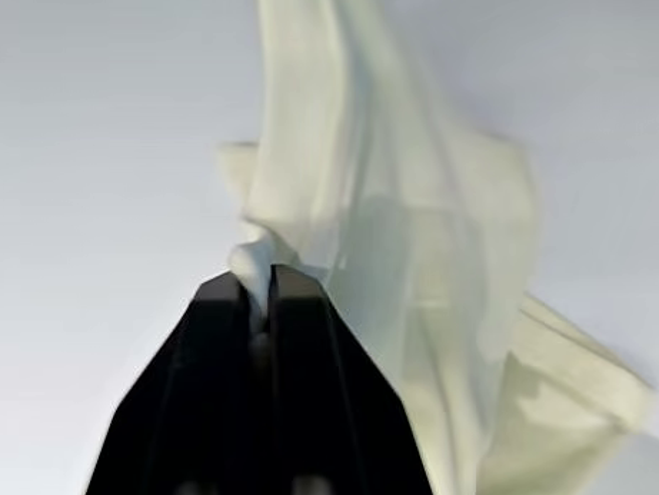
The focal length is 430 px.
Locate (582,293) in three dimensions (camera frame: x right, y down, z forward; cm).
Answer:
(14.1, 2.7, 25.3)

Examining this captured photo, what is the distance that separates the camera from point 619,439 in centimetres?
20.7

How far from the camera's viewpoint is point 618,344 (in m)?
0.237

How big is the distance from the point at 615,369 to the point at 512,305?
56 millimetres

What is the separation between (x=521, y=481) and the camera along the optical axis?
20.4cm

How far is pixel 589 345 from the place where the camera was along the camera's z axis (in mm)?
232

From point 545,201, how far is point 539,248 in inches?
1.60

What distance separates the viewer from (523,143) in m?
0.312

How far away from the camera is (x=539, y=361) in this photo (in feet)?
0.742

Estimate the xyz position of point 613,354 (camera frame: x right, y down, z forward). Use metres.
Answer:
(0.145, 0.055, 0.232)

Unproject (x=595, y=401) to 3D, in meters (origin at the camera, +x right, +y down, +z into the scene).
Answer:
(0.128, 0.075, 0.216)

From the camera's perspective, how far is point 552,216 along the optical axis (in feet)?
0.908

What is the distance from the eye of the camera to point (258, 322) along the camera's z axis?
0.078 m

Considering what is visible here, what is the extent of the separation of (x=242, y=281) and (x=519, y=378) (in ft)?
0.621

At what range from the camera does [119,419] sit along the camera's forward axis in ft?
0.191

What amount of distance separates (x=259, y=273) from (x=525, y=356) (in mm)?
188
